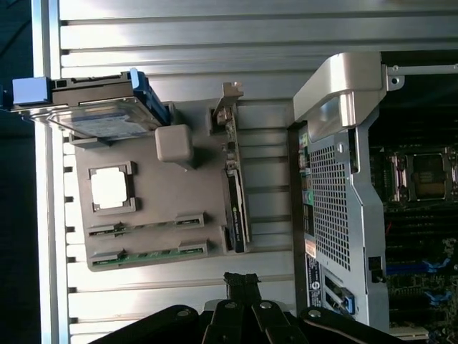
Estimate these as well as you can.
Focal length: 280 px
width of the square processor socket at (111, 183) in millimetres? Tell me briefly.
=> I'd estimate 50 mm.
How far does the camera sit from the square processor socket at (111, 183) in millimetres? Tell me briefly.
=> 353 mm, roughly.
